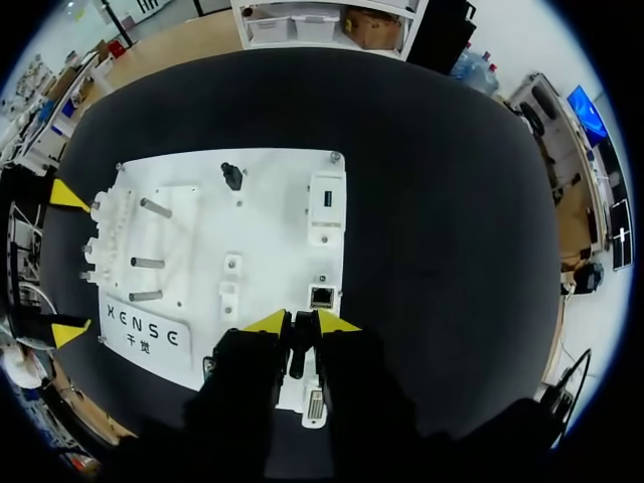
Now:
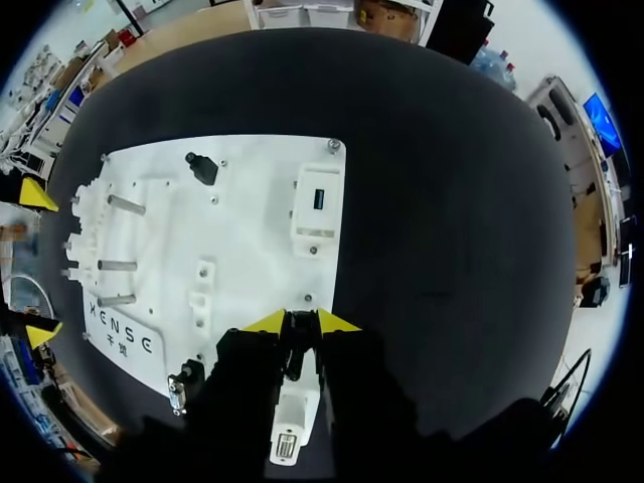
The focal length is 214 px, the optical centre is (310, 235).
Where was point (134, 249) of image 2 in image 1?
[161, 248]
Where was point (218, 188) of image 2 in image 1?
[242, 193]
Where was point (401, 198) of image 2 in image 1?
[392, 196]
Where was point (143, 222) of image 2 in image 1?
[169, 224]
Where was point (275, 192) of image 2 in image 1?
[290, 195]
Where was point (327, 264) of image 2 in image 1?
[336, 250]
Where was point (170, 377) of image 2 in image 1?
[203, 359]
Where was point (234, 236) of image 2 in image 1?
[258, 232]
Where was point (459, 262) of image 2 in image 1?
[444, 246]
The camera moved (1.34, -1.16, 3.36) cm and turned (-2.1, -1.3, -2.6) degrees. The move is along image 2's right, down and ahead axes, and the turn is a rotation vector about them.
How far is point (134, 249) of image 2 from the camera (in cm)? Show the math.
Match in image 1: (161, 248)
Lens distortion: too large to triangulate
Estimated depth ≈ 14.2 cm
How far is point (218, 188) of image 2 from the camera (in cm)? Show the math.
Match in image 1: (242, 193)
Lens distortion: too large to triangulate
Estimated depth ≈ 14.6 cm
